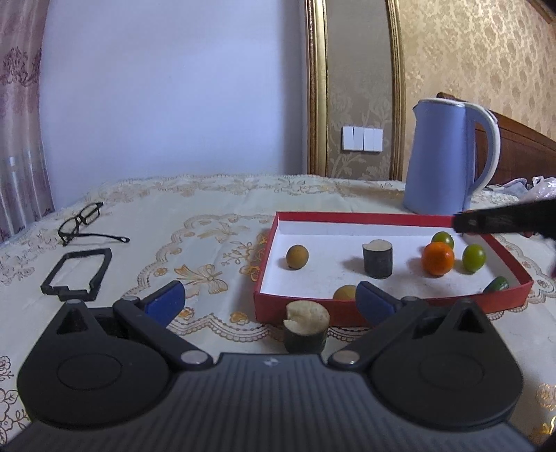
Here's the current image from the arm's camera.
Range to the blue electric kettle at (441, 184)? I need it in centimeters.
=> 39.6 centimeters
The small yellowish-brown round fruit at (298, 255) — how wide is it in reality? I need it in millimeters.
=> 25 millimeters
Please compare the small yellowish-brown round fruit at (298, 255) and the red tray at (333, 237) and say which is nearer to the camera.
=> the small yellowish-brown round fruit
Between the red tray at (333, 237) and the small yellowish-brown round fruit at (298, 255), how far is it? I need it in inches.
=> 3.6 inches
